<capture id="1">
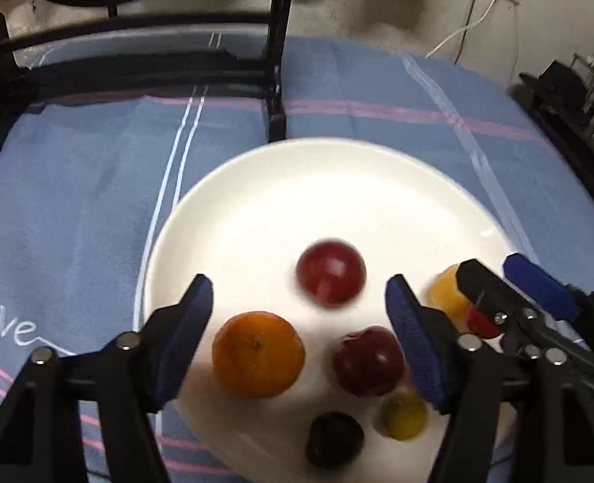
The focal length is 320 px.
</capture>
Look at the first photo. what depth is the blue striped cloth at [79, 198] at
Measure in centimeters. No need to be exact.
21
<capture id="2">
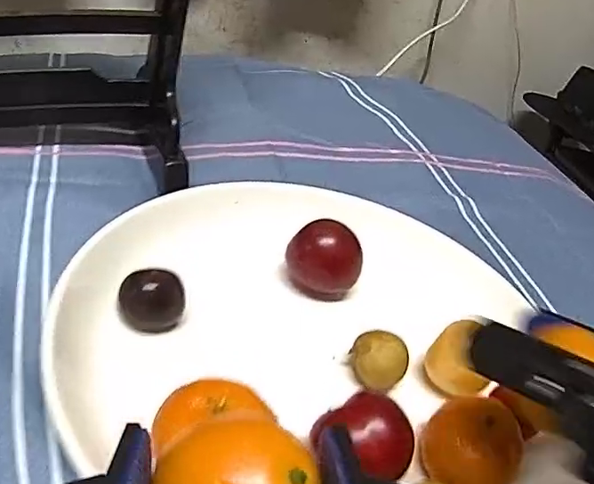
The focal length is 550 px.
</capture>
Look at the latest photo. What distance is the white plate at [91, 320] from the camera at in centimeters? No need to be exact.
22
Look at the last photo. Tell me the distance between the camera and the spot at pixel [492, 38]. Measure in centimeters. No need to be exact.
119
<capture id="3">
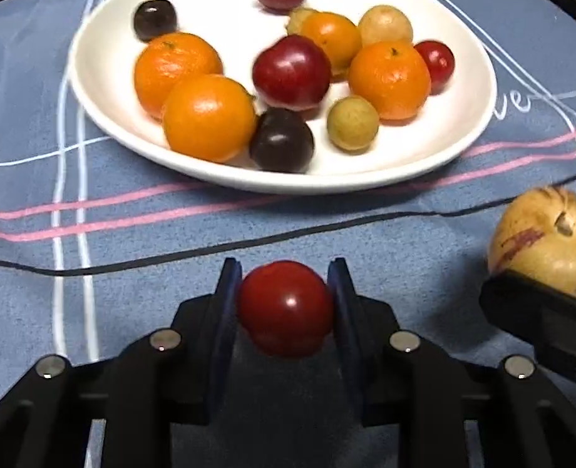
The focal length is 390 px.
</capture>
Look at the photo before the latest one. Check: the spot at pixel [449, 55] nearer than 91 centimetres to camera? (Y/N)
N
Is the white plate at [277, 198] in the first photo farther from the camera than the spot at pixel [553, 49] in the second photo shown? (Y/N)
N
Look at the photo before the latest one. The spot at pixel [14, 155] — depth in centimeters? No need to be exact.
35
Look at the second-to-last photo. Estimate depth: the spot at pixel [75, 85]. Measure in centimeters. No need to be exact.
35
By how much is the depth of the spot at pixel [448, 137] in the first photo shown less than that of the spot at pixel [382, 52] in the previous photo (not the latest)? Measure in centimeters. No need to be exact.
81
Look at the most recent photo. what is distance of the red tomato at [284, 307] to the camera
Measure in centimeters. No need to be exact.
11
